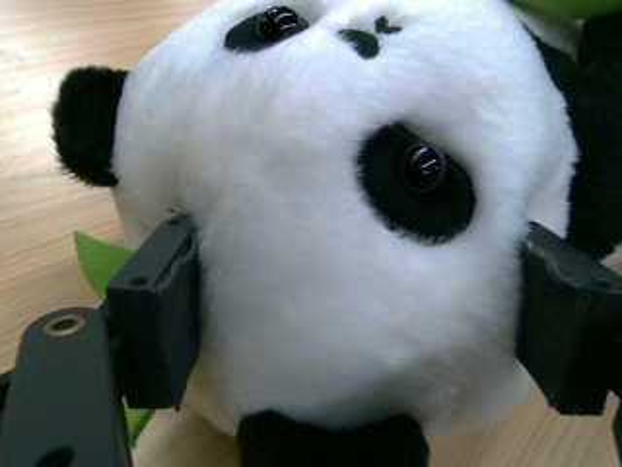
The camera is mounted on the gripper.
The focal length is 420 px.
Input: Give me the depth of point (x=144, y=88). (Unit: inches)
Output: 3.7in
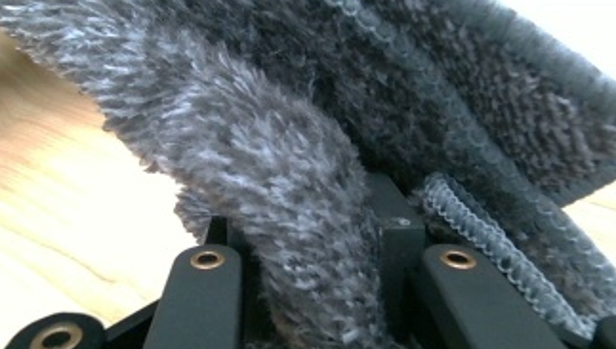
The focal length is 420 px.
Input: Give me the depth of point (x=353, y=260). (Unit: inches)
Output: 3.0in
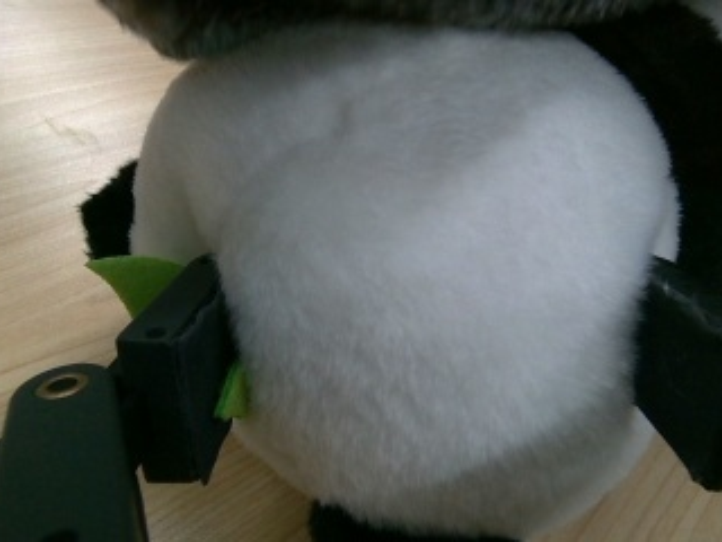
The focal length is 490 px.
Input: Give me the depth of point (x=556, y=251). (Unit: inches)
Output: 3.3in
